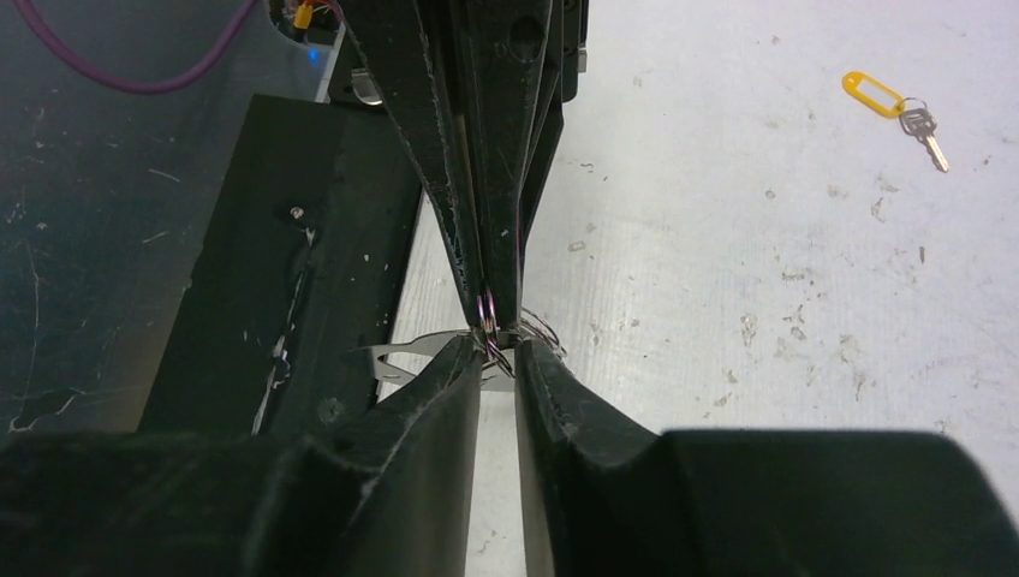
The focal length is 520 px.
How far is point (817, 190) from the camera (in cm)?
36.9
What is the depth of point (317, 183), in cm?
35.9
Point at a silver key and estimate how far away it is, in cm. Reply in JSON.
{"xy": [918, 120], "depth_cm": 38.8}
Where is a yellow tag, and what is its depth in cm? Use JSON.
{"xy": [864, 89], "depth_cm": 39.5}
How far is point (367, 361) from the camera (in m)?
0.327
